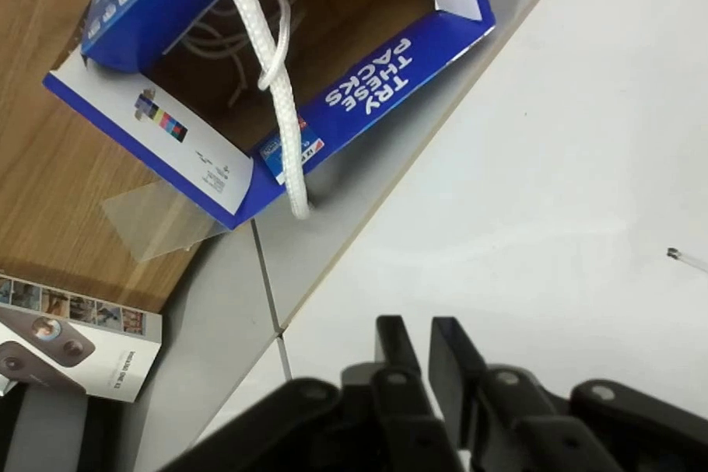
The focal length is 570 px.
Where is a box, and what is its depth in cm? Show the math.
Pixel: (36, 334)
Edge pixels: (39, 384), (64, 291)
Size in pixels = sqrt((64 - 39)^2 + (384 - 291)^2) = 96 px
Actual size: about 12.1 cm
Distance from the camera = focal length * actual size / size in pixels = 570 * 12.1 / 96 = 71.8 cm
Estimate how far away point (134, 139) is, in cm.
38.9
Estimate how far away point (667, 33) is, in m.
0.285
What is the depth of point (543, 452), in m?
0.095
